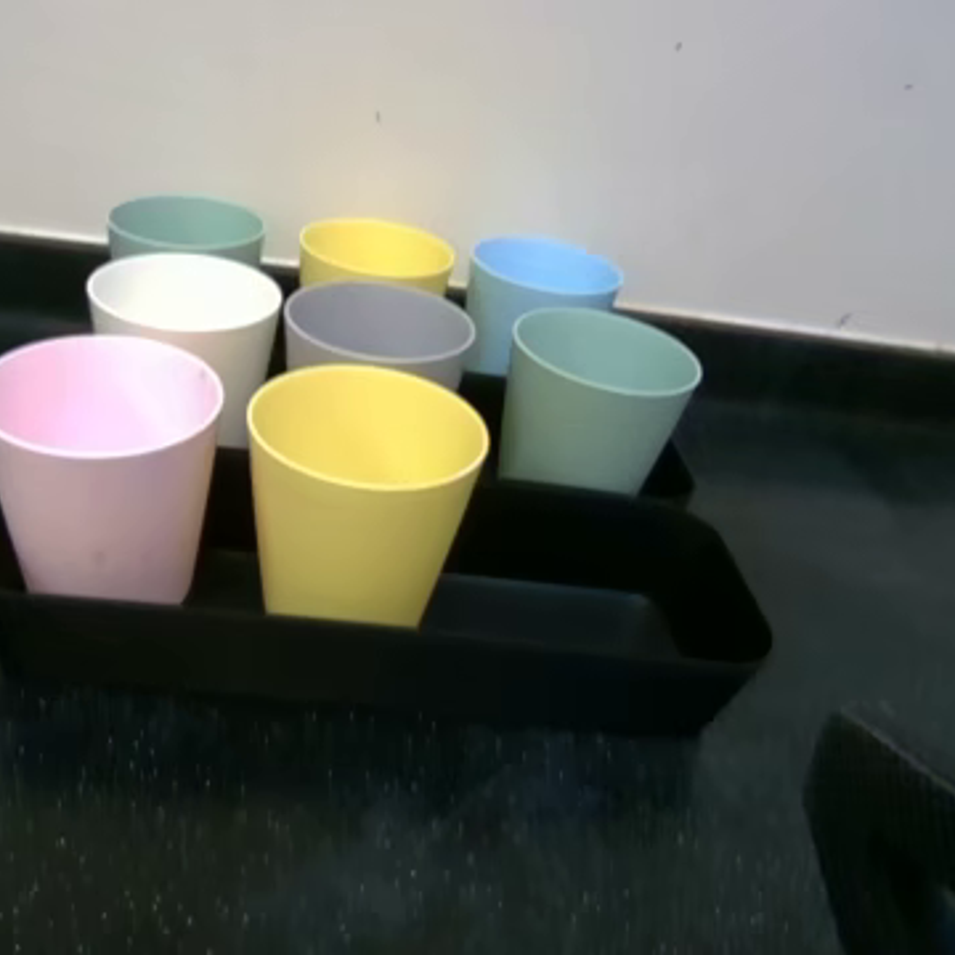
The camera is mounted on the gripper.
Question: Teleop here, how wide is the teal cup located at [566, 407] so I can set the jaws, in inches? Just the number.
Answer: 2.6

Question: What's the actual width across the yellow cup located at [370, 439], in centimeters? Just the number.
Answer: 6.4

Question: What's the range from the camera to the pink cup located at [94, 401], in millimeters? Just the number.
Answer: 299

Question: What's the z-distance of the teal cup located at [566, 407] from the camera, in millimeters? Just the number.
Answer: 329

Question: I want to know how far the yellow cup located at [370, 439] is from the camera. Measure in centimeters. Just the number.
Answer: 30.5

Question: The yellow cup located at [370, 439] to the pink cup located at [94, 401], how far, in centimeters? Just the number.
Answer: 9.7

